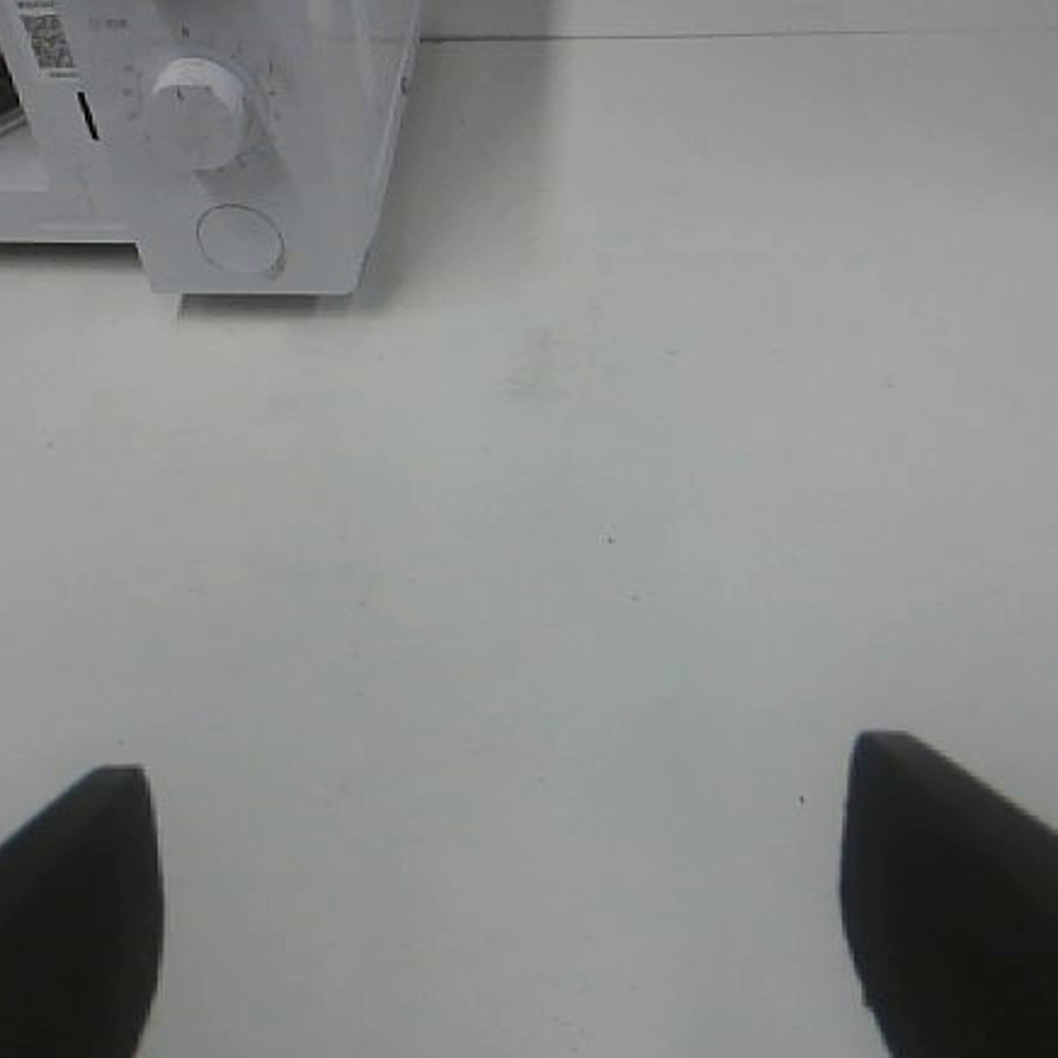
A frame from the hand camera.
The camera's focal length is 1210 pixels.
The microwave at (207,124) sits toward which compass direction, west or east, if this photo was taken with the camera level and looking south?

East

If this photo were rotated 180 degrees, would the microwave at (207,124) end up right of centre?

Yes

